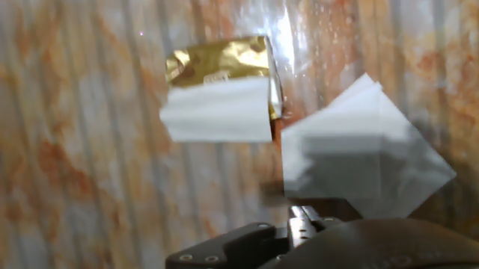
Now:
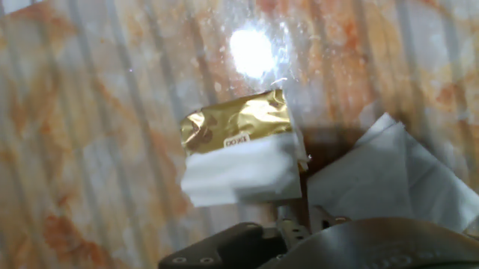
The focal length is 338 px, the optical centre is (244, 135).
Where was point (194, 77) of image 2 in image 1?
[188, 21]
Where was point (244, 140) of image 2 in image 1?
[223, 79]
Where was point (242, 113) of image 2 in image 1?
[223, 53]
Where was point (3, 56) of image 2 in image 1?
out of view
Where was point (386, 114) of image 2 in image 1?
[366, 74]
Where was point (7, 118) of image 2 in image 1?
[13, 44]
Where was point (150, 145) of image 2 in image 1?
[141, 83]
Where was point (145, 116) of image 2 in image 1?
[138, 54]
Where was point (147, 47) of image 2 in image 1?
out of view
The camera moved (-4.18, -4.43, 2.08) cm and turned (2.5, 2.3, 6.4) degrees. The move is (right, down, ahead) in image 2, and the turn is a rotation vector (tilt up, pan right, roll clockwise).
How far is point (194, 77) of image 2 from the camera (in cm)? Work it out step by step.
In image 1: (188, 21)
Lens distortion: small
Without the rotation = (188, 21) rotated by (-2.5, -2.3, -6.4) degrees = (163, 44)
Disparity in y = 44 - 77 = -33 px
Pixels from centre = 44 - 135 = -91 px
Depth = (focal length * move down - pixels from centre * move ahead) / disparity = (338 * (-4.43) - (-91) * 2.08) / (-33) = (-1497.34 - (-189.28)) / (-33) = -1308.06 / (-33) = 39.6 cm
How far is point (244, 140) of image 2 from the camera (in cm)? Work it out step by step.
In image 1: (223, 79)
Lens distortion: small
Without the rotation = (223, 79) rotated by (-2.5, -2.3, -6.4) degrees = (204, 97)
Disparity in y = 97 - 140 = -43 px
Pixels from centre = 97 - 135 = -38 px
Depth = (focal length * move down - pixels from centre * move ahead) / disparity = (338 * (-4.43) - (-38) * 2.08) / (-43) = (-1497.34 - (-79.04)) / (-43) = -1418.3 / (-43) = 33.0 cm
